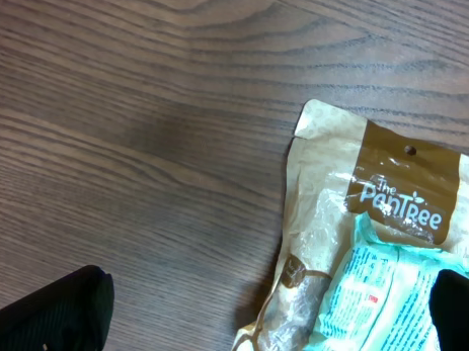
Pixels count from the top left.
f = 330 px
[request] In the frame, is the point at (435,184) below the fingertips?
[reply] no
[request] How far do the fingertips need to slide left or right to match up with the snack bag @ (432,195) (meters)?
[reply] right: 0.107 meters
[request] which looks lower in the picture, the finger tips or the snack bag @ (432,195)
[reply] the finger tips
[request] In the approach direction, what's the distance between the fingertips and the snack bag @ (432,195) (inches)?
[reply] about 4.3 inches
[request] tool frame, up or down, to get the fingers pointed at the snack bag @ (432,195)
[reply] down
